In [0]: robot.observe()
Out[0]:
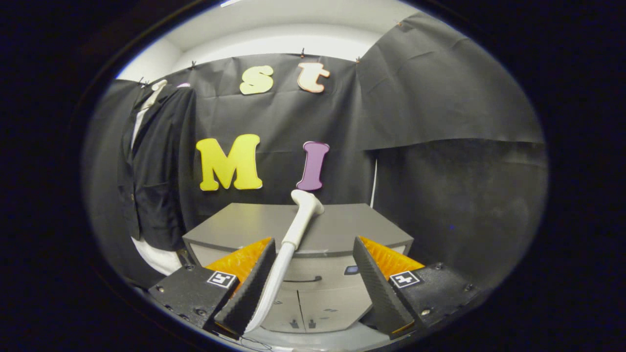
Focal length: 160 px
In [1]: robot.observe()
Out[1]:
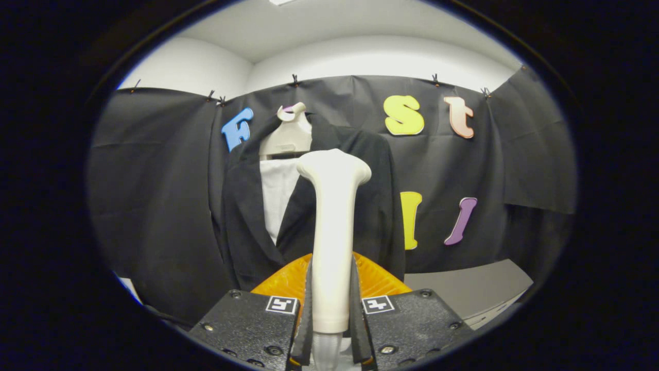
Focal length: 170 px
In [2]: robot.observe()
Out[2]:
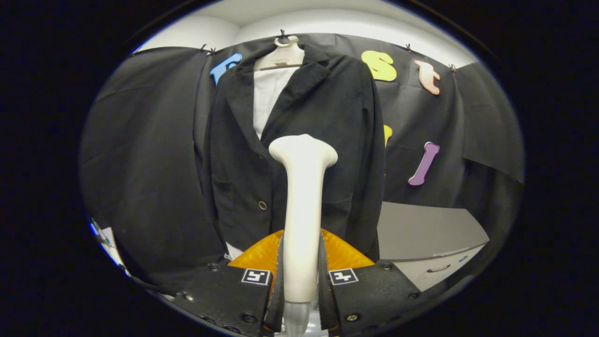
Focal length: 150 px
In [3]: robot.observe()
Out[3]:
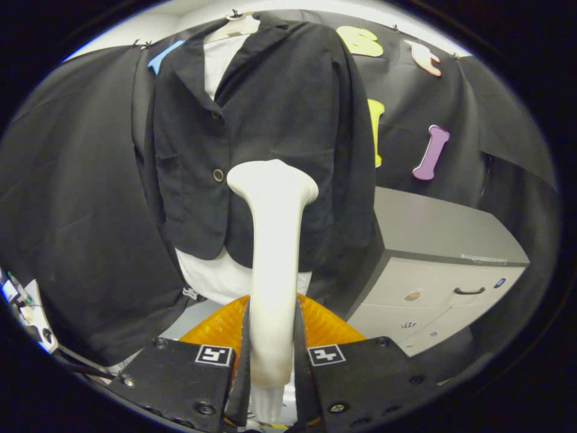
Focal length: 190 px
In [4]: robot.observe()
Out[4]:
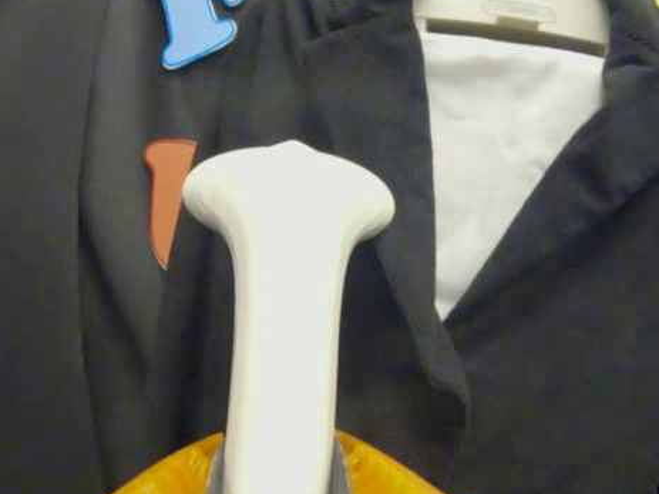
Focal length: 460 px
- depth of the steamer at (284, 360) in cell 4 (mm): 122
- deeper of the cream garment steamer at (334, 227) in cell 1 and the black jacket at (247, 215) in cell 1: black jacket
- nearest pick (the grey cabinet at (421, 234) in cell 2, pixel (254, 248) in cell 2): pixel (254, 248) in cell 2
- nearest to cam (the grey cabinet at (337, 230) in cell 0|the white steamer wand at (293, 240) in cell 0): white steamer wand
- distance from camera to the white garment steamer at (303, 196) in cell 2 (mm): 128
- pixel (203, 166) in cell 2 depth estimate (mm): 387
